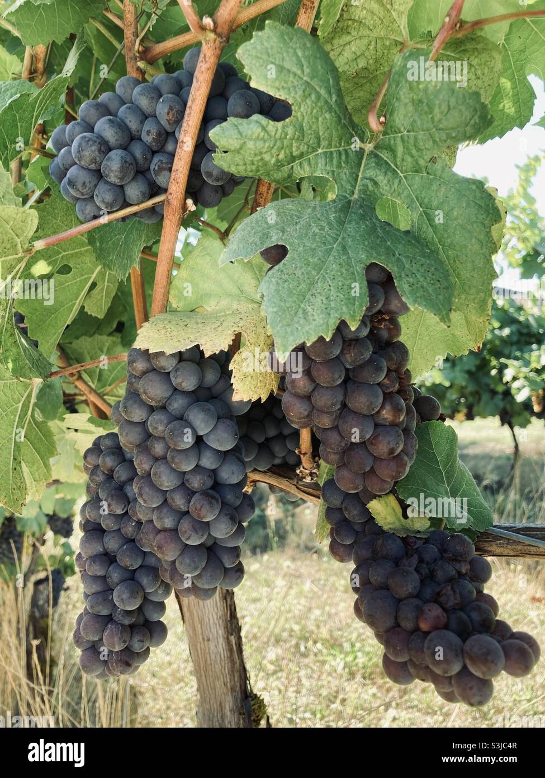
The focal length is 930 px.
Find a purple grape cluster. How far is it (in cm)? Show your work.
Location: (115, 570)
Edge pixels: (108, 432), (122, 673)
Apparent span = sqrt((122 - 108)^2 + (673 - 432)^2) = 241 px
Actual span ≈ 13.4 cm
Distance from the camera = focal length * actual span / apparent span = 930 * 13.4 / 241 = 51.7 cm
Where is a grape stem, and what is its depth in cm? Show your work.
Location: (95, 224)
Edge pixels: (33, 247), (165, 196)
Apparent span = sqrt((165 - 33)^2 + (247 - 196)^2) = 142 px
Actual span ≈ 7.5 cm
Distance from the camera = focal length * actual span / apparent span = 930 * 7.5 / 142 = 49.1 cm
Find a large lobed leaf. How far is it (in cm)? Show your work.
Location: (358, 193)
Edge pixels: (255, 37), (465, 347)
Apparent span = sqrt((465 - 255)^2 + (347 - 37)^2) = 374 px
Actual span ≈ 16.8 cm
Distance from the camera = focal length * actual span / apparent span = 930 * 16.8 / 374 = 41.8 cm
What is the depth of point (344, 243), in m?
0.40
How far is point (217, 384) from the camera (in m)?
0.50
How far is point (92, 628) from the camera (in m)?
0.50
